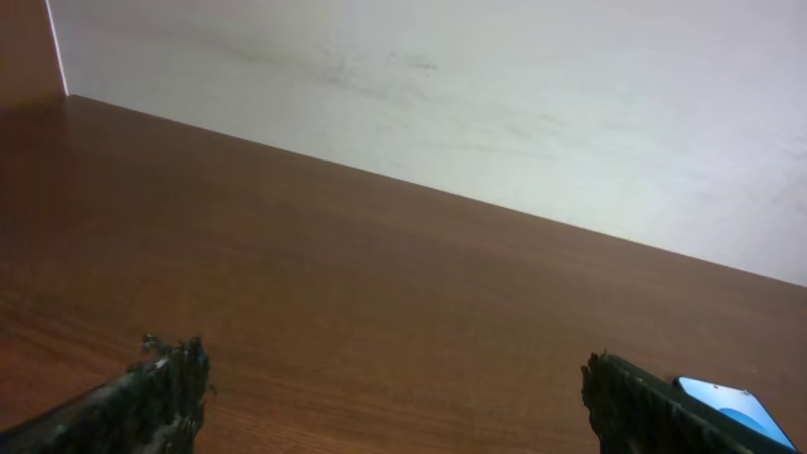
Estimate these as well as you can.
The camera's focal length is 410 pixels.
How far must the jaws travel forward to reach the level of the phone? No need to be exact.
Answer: 0.19 m
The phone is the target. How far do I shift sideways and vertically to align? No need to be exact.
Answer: 0.29 m right and 0.23 m down
